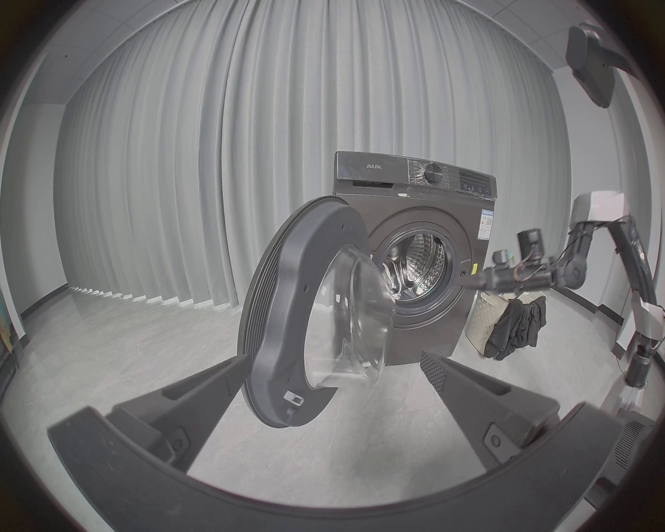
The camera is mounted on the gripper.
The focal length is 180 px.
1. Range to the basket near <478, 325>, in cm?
About 78.1 cm.
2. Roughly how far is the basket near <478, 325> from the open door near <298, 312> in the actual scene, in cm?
Somewhere around 104.7 cm.
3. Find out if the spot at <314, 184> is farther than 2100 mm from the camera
nope
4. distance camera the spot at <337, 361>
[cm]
That's 24.2 cm.
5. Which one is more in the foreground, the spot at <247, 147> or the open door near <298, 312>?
The open door near <298, 312>, it seems.
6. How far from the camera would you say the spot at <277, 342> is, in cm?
The depth is 18.4 cm.
